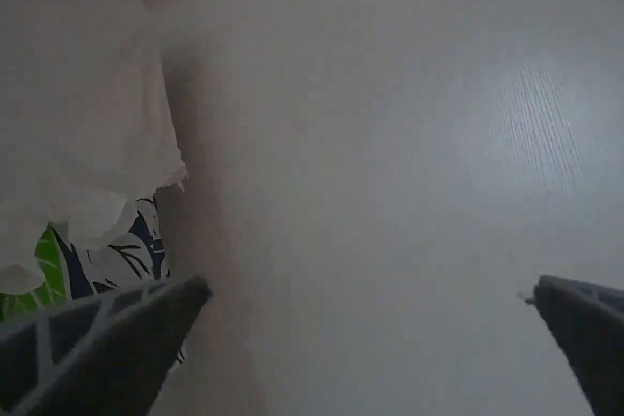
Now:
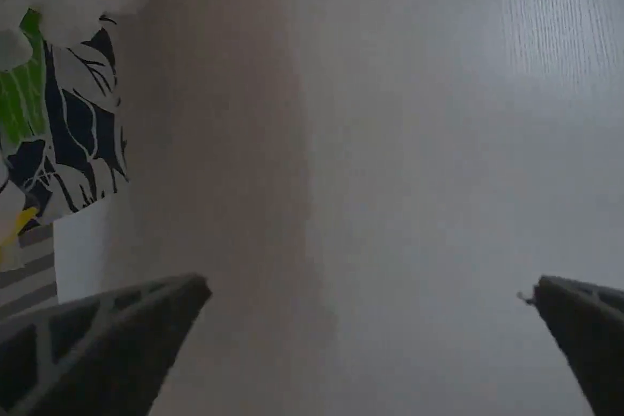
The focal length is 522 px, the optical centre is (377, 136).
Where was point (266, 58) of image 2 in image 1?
[247, 233]
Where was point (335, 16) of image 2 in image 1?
[311, 190]
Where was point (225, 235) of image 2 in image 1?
[216, 413]
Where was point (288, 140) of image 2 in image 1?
[272, 315]
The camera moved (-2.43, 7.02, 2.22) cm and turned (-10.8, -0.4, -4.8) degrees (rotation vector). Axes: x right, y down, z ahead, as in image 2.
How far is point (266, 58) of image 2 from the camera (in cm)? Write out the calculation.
Same point in image 1: (247, 233)
Lens distortion: small
Without the rotation = (247, 233) rotated by (10.8, 0.4, 4.8) degrees = (249, 123)
Shift in y = 123 - 58 = 65 px
Pixels from centre = 123 - 136 = -13 px
Depth = (focal length * move down - pixels from centre * move ahead) / shift = (522 * 7.02 - (-13) * 2.22) / 65 = (3664.44 - (-28.86)) / 65 = 3693.3 / 65 = 56.8 cm
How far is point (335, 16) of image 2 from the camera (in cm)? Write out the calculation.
Same point in image 1: (311, 190)
Lens distortion: small
Without the rotation = (311, 190) rotated by (10.8, 0.4, 4.8) degrees = (315, 86)
Shift in y = 86 - 16 = 70 px
Pixels from centre = 86 - 136 = -50 px
Depth = (focal length * move down - pixels from centre * move ahead) / shift = (522 * 7.02 - (-50) * 2.22) / 70 = (3664.44 - (-111)) / 70 = 3775.44 / 70 = 53.9 cm
